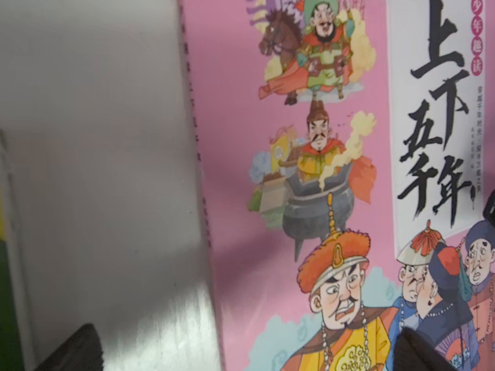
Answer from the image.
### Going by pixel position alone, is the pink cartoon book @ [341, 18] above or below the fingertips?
above

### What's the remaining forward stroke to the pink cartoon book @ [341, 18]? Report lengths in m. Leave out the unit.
0.078

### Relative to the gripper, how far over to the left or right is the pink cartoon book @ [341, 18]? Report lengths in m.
0.038 to the right

